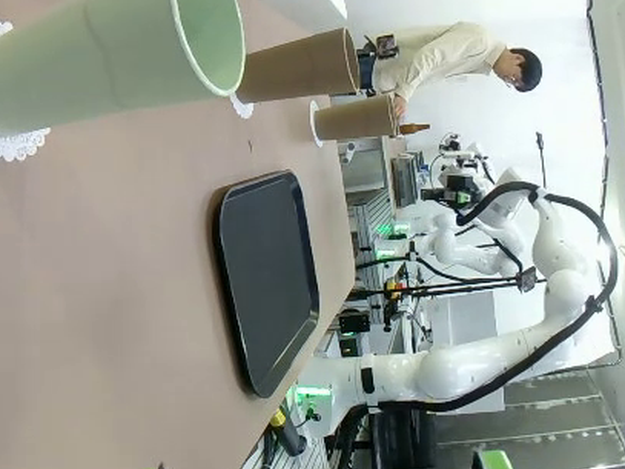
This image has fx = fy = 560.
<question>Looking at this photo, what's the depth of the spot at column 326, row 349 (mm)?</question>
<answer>2517</answer>
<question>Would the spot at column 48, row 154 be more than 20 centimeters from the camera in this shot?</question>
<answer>Yes</answer>
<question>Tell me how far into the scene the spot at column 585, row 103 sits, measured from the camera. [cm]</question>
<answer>333.0</answer>
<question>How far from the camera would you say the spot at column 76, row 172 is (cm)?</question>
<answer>39.9</answer>
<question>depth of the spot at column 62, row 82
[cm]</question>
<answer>27.2</answer>
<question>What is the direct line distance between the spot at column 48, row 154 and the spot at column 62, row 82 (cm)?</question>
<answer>11.4</answer>
